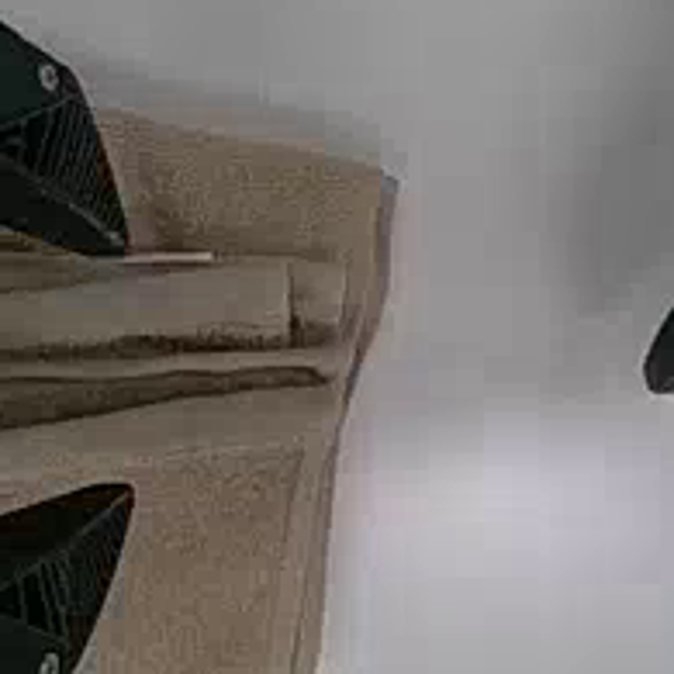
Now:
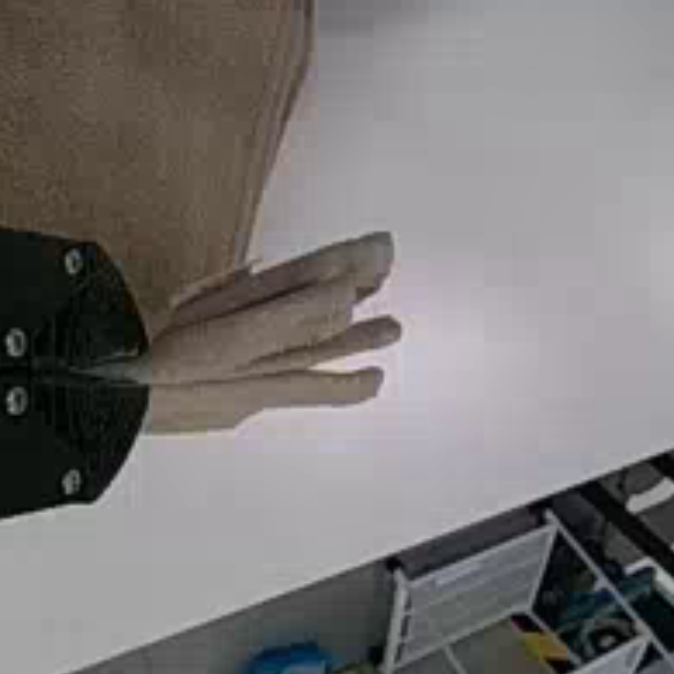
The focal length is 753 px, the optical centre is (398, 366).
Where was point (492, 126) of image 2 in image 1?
[623, 369]
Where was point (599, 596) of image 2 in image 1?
out of view
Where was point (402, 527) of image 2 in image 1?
out of view
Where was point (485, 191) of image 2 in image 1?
[613, 440]
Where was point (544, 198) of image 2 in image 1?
out of view
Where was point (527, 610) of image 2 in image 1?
out of view
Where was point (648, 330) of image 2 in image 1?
out of view
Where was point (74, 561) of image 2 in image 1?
out of view
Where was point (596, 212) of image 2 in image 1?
out of view
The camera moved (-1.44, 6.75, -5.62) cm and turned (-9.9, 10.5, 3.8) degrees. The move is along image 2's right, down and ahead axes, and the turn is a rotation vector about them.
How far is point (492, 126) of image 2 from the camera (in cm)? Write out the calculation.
Same point in image 1: (623, 369)
Lens distortion: small
With the camera's turn undone = (623, 369) rotated by (9.9, -10.5, -3.8) degrees = (476, 230)
Disparity in y = 230 - 126 = 104 px
Pixels from centre = 230 - 366 = -136 px
Depth = (focal length * move down - pixels from centre * move ahead) / disparity = (753 * 6.75 - (-136) * (-5.62)) / 104 = (5082.75 - 764.32) / 104 = 4318.43 / 104 = 41.5 cm
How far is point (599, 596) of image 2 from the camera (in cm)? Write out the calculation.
Same point in image 1: out of view, so can't triangulate
Depth by eye: about 254.3 cm
